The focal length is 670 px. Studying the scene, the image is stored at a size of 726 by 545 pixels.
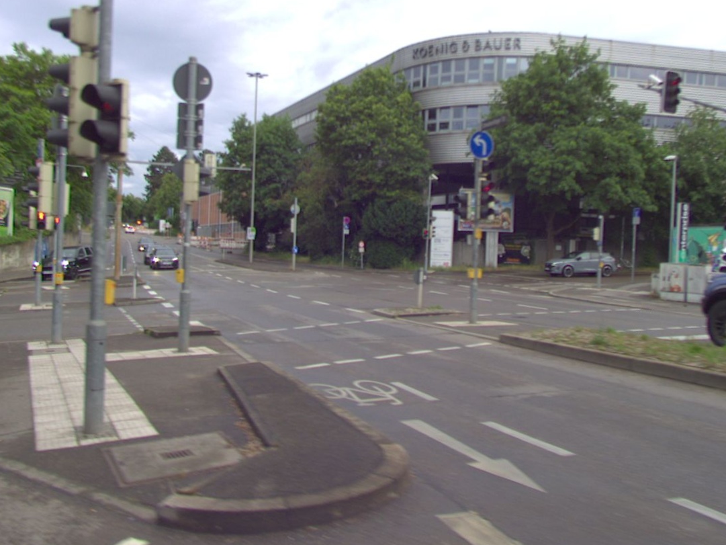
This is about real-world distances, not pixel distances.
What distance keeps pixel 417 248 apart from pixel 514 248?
7.19 metres

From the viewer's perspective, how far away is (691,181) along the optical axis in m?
47.6

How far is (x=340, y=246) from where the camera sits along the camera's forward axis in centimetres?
5706

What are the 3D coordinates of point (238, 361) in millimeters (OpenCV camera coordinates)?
(-1763, 1220, 9488)

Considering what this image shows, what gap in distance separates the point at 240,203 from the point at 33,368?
201ft

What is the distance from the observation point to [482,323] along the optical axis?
14829 mm

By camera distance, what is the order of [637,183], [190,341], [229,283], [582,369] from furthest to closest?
[637,183] > [229,283] > [190,341] > [582,369]

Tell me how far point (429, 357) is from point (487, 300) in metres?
13.5

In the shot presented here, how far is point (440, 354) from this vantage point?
10240 millimetres

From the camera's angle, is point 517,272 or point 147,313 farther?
point 517,272

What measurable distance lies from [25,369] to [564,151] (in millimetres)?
38193

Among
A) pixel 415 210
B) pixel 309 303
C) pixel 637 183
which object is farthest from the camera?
pixel 415 210

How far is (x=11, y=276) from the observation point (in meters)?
37.6

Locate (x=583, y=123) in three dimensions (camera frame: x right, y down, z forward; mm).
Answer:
(13761, -9033, 42183)

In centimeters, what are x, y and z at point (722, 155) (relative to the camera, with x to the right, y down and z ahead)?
(2445, -777, 4630)

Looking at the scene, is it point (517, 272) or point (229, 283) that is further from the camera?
point (517, 272)

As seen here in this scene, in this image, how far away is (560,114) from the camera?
43876 millimetres

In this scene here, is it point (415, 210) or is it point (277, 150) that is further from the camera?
point (277, 150)

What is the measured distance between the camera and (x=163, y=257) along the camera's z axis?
4325cm

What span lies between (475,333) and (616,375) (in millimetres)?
4427

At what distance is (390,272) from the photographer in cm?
4529

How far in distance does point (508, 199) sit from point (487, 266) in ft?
15.7

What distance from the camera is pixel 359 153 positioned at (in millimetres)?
54688
